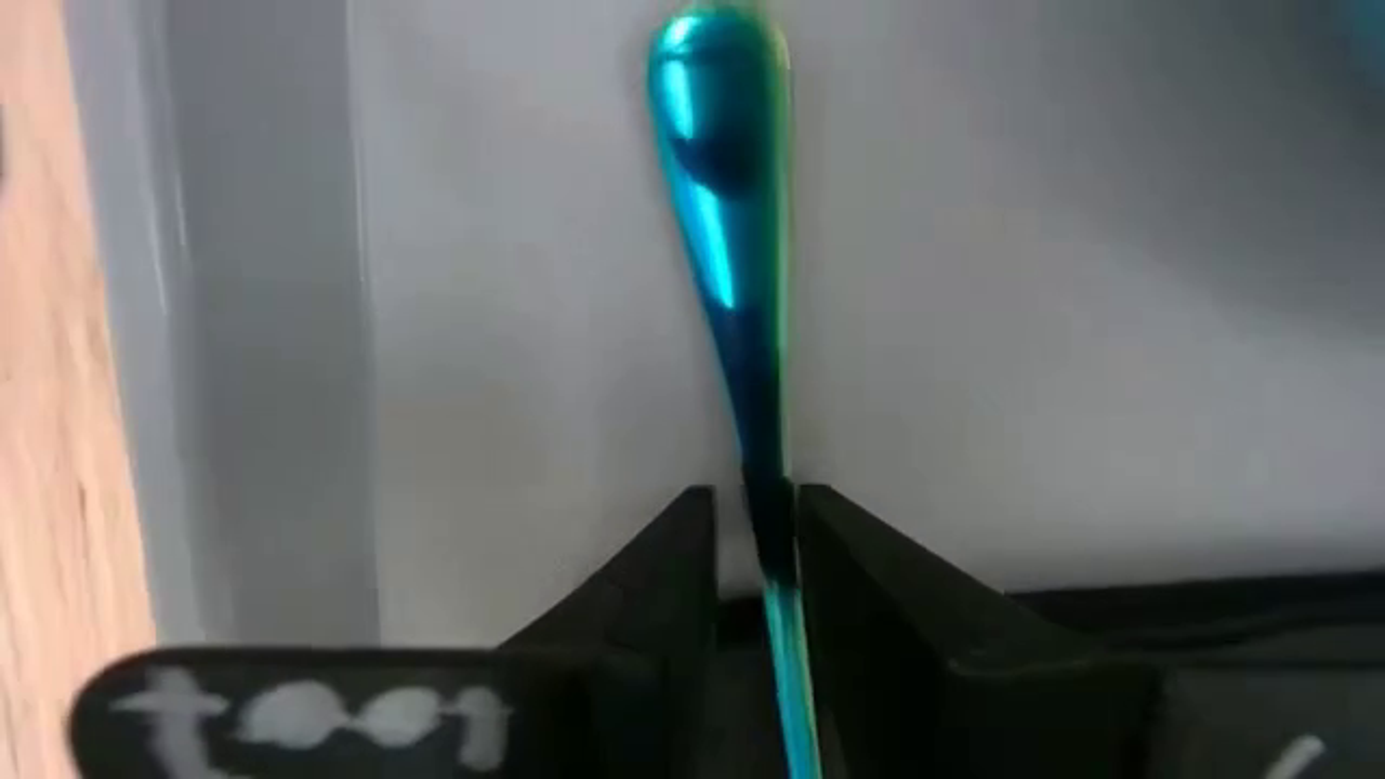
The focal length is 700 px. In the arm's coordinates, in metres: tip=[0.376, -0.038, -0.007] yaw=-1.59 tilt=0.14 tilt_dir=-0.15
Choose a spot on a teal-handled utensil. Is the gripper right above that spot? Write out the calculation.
Teal-handled utensil: at (726, 239)
Spot straight below the gripper: (760, 509)
Gap right in the image ≈ -0.006 m
Gap up in the image ≈ 0.042 m
Image right, in the arm's axes = (cos(yaw), sin(yaw)) = (cos(-1.59), sin(-1.59)) = (-0.019, -1.000)
Image up, in the arm's axes = (-sin(yaw), cos(yaw)) = (1.000, -0.019)
Move = gap right × image right + gap up × image up = -0.006 × (-0.019, -1.000) + 0.042 × (1.000, -0.019) = (0.042, 0.005) m
Target = tip + move = (0.376, -0.038) + (0.042, 0.005) = (0.418, -0.033) m
Distance to move = √(0.042² + 0.005²) = 0.042 m
Lined up (within 0.02 m)? 0.042 ≥ 0.02, so no
